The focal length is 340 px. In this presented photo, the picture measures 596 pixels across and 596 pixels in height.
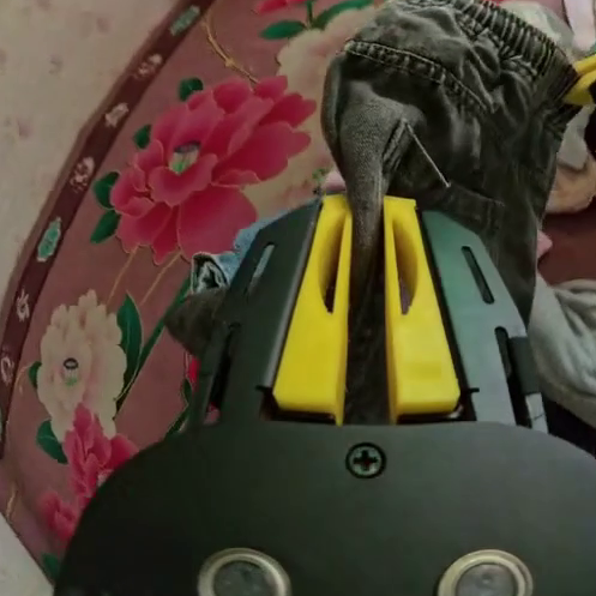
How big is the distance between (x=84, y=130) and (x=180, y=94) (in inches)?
20.31

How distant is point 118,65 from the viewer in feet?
3.399

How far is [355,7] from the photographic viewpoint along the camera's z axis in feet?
2.146

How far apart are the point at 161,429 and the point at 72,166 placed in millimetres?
1012

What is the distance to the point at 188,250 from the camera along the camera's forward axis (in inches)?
27.61

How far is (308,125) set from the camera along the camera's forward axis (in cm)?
63.5

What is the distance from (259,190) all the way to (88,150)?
844 mm

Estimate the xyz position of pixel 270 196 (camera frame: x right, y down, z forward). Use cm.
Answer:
(-5.8, -19.5, 63.9)

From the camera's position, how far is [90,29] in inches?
34.65

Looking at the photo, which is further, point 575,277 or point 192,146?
point 192,146

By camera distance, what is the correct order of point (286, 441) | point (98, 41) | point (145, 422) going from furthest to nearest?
point (98, 41), point (145, 422), point (286, 441)

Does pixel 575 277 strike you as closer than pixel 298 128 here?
Yes

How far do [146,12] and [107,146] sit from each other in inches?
24.59

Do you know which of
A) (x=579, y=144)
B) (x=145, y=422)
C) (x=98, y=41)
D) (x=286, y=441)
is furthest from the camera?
(x=98, y=41)

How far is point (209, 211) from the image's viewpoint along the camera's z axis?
2.303ft

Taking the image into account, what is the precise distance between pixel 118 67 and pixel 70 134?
1.059ft

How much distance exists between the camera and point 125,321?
0.738m

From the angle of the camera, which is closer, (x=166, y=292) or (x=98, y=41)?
(x=166, y=292)

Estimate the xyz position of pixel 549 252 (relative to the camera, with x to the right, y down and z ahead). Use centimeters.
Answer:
(32.4, -4.2, 35.5)

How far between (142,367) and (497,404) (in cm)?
72.9

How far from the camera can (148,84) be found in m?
0.969

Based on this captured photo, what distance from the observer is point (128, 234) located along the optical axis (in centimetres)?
81.0

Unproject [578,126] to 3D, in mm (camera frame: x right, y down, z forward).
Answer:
(377, -211, 304)
